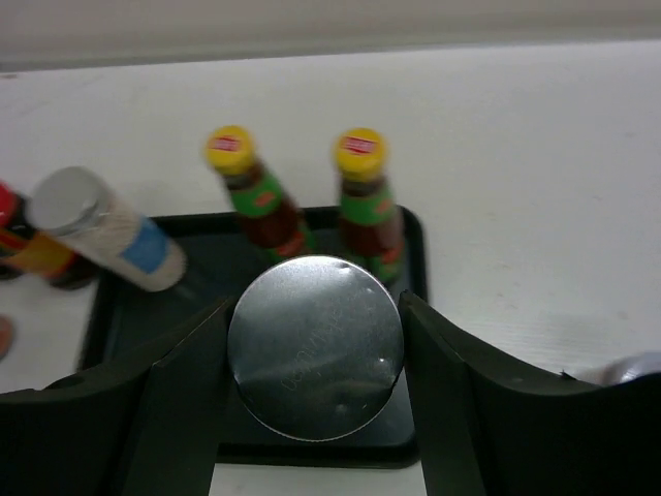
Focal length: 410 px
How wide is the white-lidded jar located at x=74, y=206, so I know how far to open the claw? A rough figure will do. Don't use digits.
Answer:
Six centimetres.
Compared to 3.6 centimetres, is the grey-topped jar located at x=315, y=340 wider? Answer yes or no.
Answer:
Yes.
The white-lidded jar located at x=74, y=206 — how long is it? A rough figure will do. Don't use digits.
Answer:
Fifteen centimetres.
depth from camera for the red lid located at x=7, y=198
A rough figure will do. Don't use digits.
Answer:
Thirty-five centimetres.
